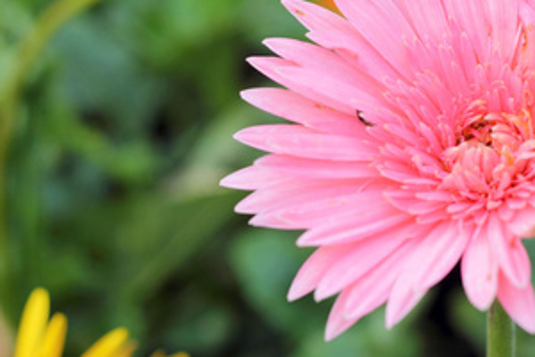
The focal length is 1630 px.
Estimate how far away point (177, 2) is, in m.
0.656
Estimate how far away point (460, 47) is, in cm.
33.5
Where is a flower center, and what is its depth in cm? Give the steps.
Position in the image: (493, 157)
Endpoints: (457, 197), (530, 116)
Size in pixels = √((530 - 457)² + (197 - 116)²) = 109 px
True size ≈ 2.2 cm
Distance from the camera = focal length · true size / size in pixels = 1630 · 2.2 / 109 = 32.9 cm
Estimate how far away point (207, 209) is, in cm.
58.6
